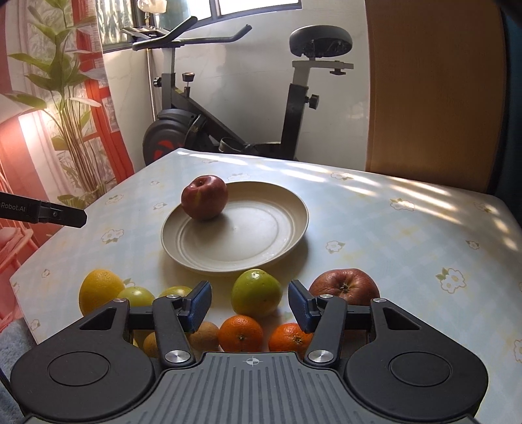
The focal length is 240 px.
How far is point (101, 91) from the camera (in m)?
0.681
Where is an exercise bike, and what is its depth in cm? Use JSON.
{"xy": [183, 124], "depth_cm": 98.1}
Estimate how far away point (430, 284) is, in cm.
21.8
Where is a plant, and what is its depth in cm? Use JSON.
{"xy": [69, 109], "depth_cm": 58.4}
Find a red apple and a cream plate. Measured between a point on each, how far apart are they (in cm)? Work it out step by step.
Red apple: at (204, 199), depth ≈ 32.8 cm
Cream plate: at (263, 219), depth ≈ 34.7 cm
Difference in the image plane ≈ 8.7 cm
Depth difference = 34.7 − 32.8 = 1.9 cm
Total distance = √(difference in the image plane² + depth difference²) = √(8.7² + 1.9²) = 8.9 cm
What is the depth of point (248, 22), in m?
0.830
